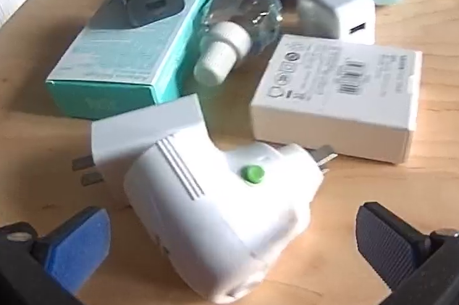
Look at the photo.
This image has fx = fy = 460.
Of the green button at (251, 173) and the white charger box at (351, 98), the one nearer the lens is the green button.
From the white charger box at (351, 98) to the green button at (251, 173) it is 71 millimetres.
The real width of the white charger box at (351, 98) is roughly 75 millimetres.
